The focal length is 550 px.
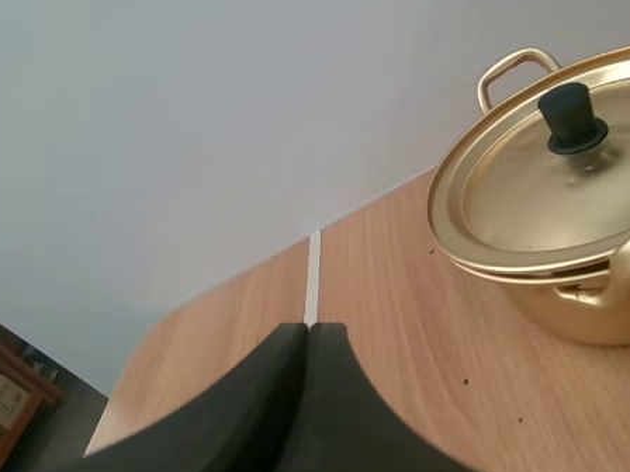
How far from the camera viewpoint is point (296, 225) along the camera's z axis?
1.705ft

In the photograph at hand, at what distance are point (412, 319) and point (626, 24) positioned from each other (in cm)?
29.3

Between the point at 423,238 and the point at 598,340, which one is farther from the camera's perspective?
the point at 423,238

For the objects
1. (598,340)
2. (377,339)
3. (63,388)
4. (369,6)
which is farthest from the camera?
(63,388)

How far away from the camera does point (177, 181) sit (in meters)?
0.498

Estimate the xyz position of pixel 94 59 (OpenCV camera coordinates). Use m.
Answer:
(-0.170, -0.137, 0.435)

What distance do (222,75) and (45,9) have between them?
0.133 m

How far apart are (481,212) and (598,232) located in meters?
0.068

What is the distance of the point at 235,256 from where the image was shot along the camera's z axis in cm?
54.3

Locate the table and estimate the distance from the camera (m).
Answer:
[388, 283], 0.390 m

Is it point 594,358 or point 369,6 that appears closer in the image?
point 594,358

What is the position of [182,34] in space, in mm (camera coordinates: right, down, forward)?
(-101, -154, 421)

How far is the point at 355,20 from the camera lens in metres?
0.409

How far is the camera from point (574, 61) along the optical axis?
1.376 feet

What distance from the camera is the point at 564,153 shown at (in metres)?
0.242

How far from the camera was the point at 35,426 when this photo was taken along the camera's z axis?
7.062 feet

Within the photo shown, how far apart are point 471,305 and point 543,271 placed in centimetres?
12.1

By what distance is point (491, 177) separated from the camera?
0.281 m
